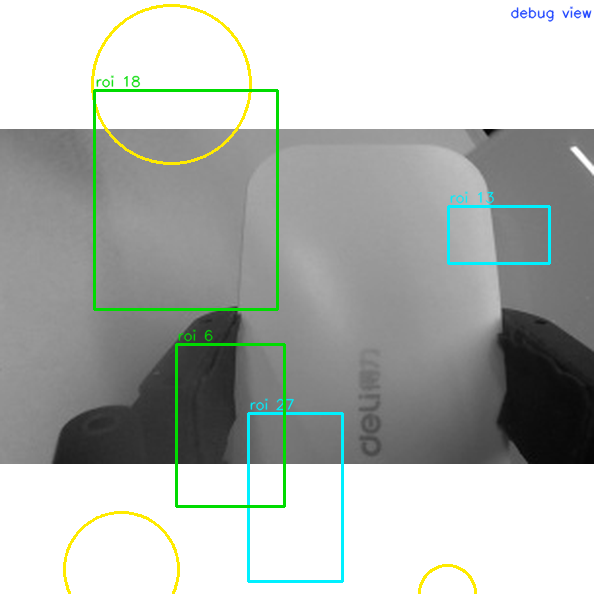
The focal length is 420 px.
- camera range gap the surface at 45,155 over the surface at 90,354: 1.6 inches
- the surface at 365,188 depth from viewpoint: 3.8 inches
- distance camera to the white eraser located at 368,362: 3.2 inches
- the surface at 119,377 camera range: 6.3 inches
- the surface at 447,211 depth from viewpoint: 3.6 inches
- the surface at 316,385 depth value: 3.2 inches
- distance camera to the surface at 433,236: 3.5 inches
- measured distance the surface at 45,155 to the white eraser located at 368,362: 7.5 inches
